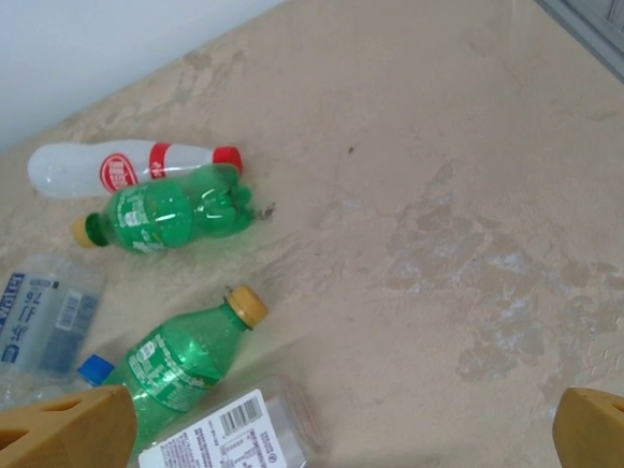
After swapping the white bottle @ (118, 169) with the barcode label @ (220, 456), is the white bottle @ (118, 169) on the right or left side of the barcode label @ (220, 456), as seen by the camera? -> right
To widen the gap between the white bottle @ (118, 169) and the barcode label @ (220, 456) by nudging only the barcode label @ (220, 456), which side of the barcode label @ (220, 456) do you touch, left or right, in the camera's view? -> left
Relative to the white bottle @ (118, 169), does the barcode label @ (220, 456) belong to the foreground or the background of the shot? -> the foreground
Suppose a sheet of paper hides the photo's left half. Would most of the green bottle @ (167, 215) be hidden? -> yes
